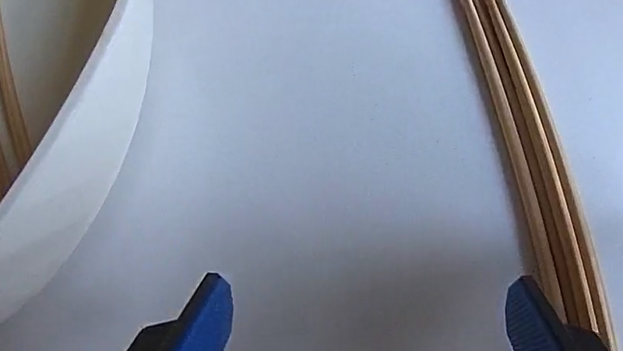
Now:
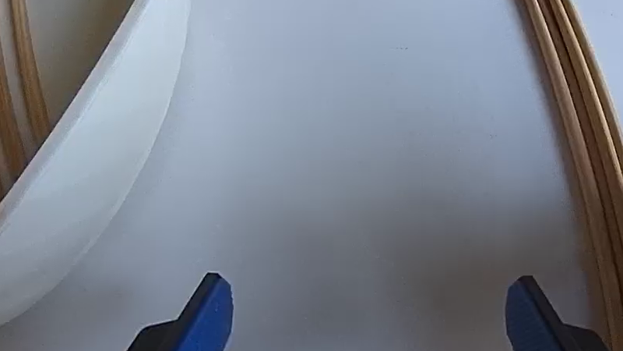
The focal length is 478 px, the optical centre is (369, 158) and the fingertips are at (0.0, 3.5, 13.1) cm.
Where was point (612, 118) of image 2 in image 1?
[550, 129]
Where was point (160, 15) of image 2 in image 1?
[128, 38]
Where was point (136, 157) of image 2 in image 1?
[109, 173]
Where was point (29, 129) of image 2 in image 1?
[11, 148]
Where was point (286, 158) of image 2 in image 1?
[250, 173]
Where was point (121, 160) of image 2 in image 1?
[96, 174]
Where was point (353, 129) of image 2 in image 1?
[309, 144]
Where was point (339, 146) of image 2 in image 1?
[297, 160]
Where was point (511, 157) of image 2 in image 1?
[453, 170]
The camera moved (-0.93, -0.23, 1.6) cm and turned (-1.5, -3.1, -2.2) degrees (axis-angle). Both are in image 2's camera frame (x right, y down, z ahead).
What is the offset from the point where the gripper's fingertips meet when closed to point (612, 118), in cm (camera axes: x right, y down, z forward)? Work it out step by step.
In image 1: (550, 129)
Lens distortion: too large to triangulate
Estimated depth ≈ 19.8 cm
Right of the camera ≈ 11.1 cm
Down from the camera ≈ -1.8 cm
From the fingertips = (right, down, depth) - fingertips = (11.1, -1.8, 19.8) - (0.0, 3.5, 13.1) = (11.1, -5.3, 6.7) cm
Between the fingers? no
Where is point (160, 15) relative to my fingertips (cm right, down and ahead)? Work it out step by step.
In image 1: (128, 38)
Lens distortion: too large to triangulate
Estimated depth ≈ 12.0 cm
Right of the camera ≈ -5.9 cm
Down from the camera ≈ -4.0 cm
From the fingertips = (right, down, depth) - fingertips = (-5.9, -4.0, 12.0) - (0.0, 3.5, 13.1) = (-5.9, -7.5, -1.1) cm
Between the fingers? no
